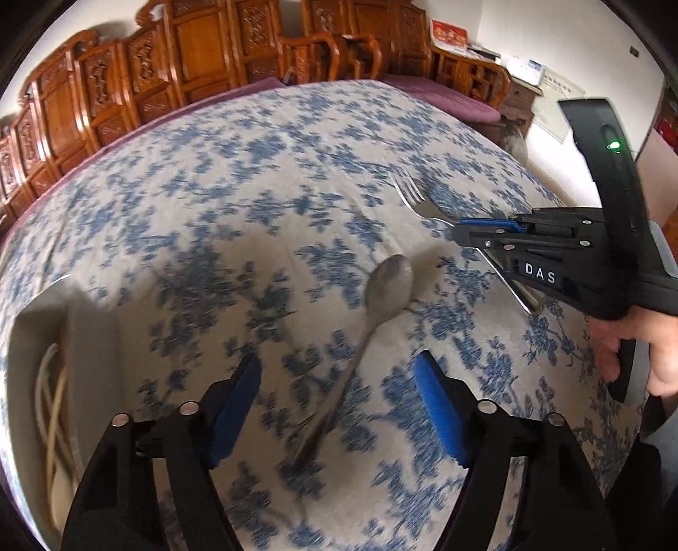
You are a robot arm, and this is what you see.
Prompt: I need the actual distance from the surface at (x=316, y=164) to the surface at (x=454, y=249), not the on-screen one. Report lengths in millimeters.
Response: That's roughly 162 millimeters.

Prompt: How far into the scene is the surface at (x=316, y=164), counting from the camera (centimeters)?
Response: Looks like 25.0 centimeters.

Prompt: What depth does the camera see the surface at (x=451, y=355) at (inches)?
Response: Around 5.8 inches.

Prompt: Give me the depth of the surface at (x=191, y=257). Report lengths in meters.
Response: 0.182 meters.

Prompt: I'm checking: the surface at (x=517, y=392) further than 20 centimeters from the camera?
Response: No

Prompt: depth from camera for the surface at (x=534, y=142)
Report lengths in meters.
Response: Approximately 1.116 meters.

